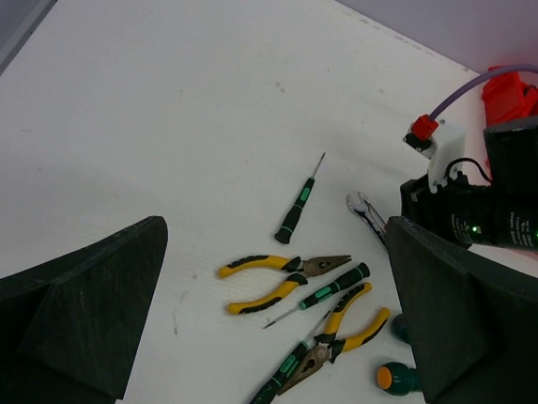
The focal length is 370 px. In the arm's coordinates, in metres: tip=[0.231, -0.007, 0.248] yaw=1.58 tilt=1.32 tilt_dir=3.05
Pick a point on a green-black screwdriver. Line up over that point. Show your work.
Green-black screwdriver: pixel (333, 286)
Where the gripper would land: (193, 297)
Gap right in the image ≈ 0.157 m
Gap up in the image ≈ 0.018 m
Image right, in the arm's axes = (cos(yaw), sin(yaw)) = (cos(1.58), sin(1.58)) = (-0.009, 1.000)
Image up, in the arm's axes = (-sin(yaw), cos(yaw)) = (-1.000, -0.009)
Move = gap right × image right + gap up × image up = 0.157 × (-0.009, 1.000) + 0.018 × (-1.000, -0.009) = (-0.019, 0.157) m
New position = tip + move = (0.231, -0.007) + (-0.019, 0.157) = (0.212, 0.150) m
Distance to move = √((-0.019)² + 0.157²) = 0.158 m
Already lined up (within 0.02 m)? 0.158 ≥ 0.02, so no
